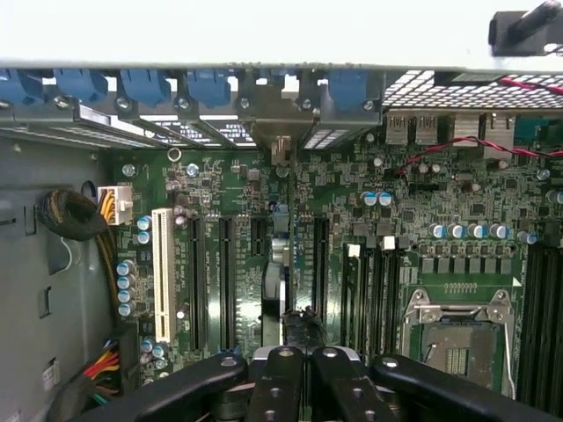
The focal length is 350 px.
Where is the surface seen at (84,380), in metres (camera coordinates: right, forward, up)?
(-0.106, 0.185, -0.089)

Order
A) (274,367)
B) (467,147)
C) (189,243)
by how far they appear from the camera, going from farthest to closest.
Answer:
(189,243) → (467,147) → (274,367)

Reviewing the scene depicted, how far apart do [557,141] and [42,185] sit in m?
0.301

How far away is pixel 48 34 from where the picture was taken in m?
0.072

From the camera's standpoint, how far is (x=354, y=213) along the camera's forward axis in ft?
0.741

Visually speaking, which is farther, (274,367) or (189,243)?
(189,243)

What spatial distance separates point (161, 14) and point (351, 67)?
0.042m

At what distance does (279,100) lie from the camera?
0.373 ft

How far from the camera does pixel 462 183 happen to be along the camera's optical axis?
225 mm

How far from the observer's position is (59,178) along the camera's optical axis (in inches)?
7.11

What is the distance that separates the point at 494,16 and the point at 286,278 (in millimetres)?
130

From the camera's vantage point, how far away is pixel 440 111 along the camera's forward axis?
0.187m

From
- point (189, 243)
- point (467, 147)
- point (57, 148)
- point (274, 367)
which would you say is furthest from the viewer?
point (189, 243)

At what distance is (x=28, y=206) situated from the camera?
0.524 feet

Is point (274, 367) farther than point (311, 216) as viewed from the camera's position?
No

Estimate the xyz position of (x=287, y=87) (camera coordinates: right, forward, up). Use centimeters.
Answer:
(0.2, 11.3, 4.2)

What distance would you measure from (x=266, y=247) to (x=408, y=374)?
0.466 feet

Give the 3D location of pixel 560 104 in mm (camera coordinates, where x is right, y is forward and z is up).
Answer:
(143, 175, 57)

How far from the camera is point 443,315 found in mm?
231

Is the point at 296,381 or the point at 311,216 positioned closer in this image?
the point at 296,381

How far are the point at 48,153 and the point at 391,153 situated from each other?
194mm

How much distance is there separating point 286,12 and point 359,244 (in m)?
0.168

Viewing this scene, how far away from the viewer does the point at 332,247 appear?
8.98 inches
